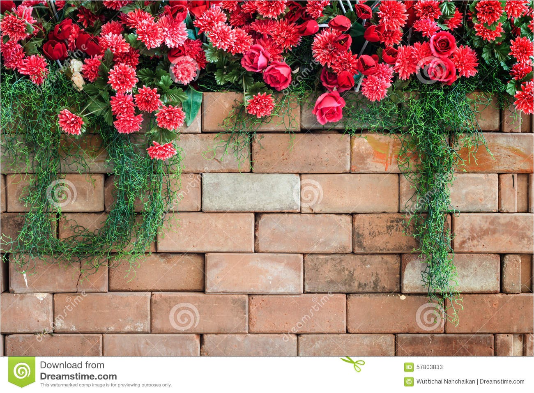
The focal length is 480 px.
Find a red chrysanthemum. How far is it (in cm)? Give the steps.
Pixel: (465, 60)
Edges: (459, 45), (470, 76)
Apparent size = √((470 - 459)² + (76 - 45)²) = 33 px
Real size ≈ 6.3 cm
Depth = focal length · real size / apparent size = 480 · 6.3 / 33 = 91.6 cm
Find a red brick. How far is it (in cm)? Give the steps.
Pixel: (348, 193)
Edges: (300, 193), (397, 193)
Apparent size = 397 - 300 = 97 px
Real size ≈ 20.0 cm
Depth = focal length · real size / apparent size = 480 · 20.0 / 97 = 99.0 cm
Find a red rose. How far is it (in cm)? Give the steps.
Pixel: (329, 108)
Edges: (318, 121), (339, 95)
Apparent size = √((339 - 318)² + (121 - 95)²) = 33 px
Real size ≈ 6.5 cm
Depth = focal length · real size / apparent size = 480 · 6.5 / 33 = 94.5 cm
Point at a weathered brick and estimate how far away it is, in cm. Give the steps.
Pixel: (391, 314)
Edges: (347, 311), (443, 318)
Apparent size = √((443 - 347)² + (318 - 311)²) = 96 px
Real size ≈ 20.3 cm
Depth = focal length · real size / apparent size = 480 · 20.3 / 96 = 101.5 cm
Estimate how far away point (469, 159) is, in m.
0.99
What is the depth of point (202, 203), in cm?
99.7
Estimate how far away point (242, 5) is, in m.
0.94
